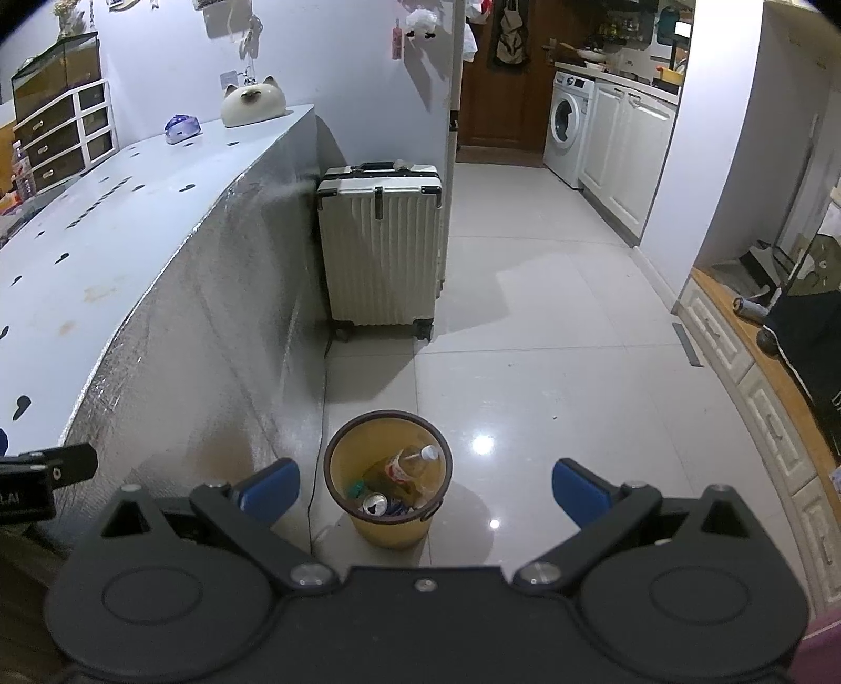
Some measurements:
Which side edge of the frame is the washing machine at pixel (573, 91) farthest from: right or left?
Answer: Left.
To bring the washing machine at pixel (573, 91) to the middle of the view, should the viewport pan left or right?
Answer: Right.
